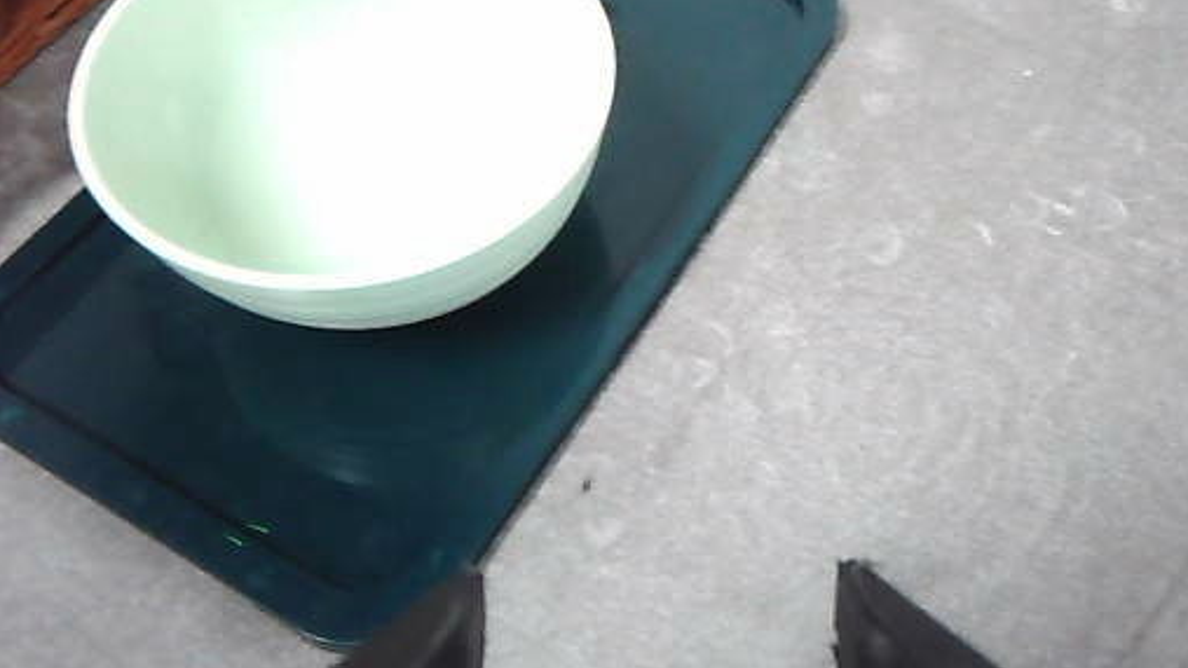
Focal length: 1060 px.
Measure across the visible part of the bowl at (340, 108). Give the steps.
True size: about 12.8 cm
Edges: (69, 110), (608, 110)
Size in pixels = 608 - 69 = 539 px
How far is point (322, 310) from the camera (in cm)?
24.9
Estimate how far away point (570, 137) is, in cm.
27.4
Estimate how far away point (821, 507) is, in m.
0.279
